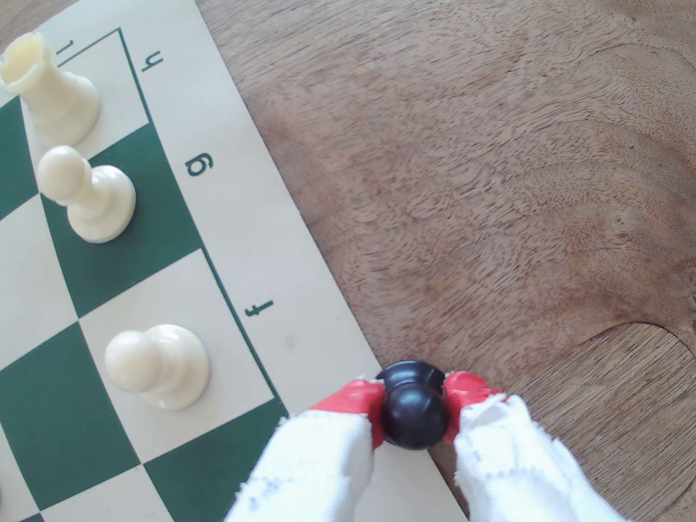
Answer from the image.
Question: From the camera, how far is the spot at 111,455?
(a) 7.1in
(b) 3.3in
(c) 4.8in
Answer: c

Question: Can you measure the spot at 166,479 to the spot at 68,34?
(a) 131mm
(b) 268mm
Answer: a

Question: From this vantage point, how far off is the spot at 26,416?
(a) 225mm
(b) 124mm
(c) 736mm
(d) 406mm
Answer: b

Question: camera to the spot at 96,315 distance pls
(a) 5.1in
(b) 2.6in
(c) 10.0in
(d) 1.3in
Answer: a

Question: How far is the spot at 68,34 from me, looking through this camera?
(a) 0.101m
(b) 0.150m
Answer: b

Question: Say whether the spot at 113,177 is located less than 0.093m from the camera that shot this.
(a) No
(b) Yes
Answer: a

